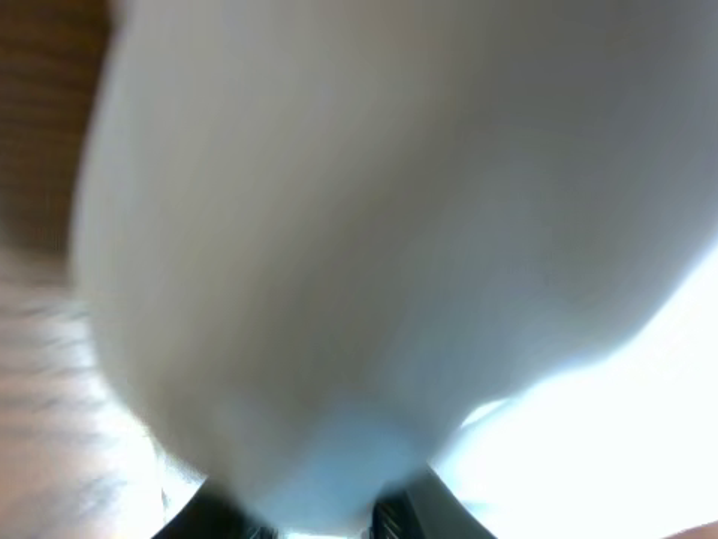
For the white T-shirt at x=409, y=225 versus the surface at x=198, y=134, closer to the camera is the surface at x=198, y=134.
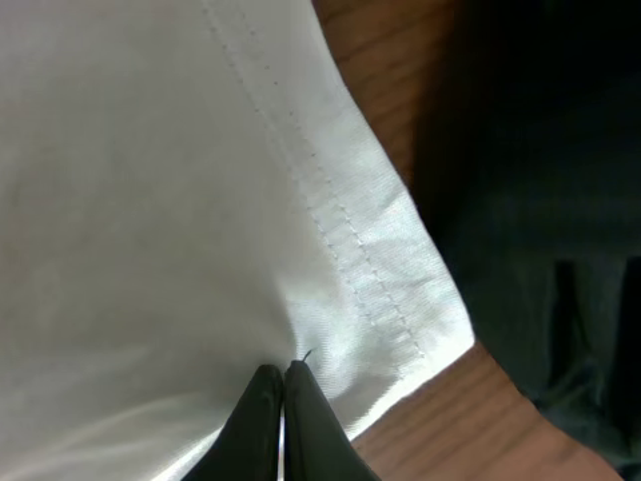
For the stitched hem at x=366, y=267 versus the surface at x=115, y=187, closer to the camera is the surface at x=115, y=187.
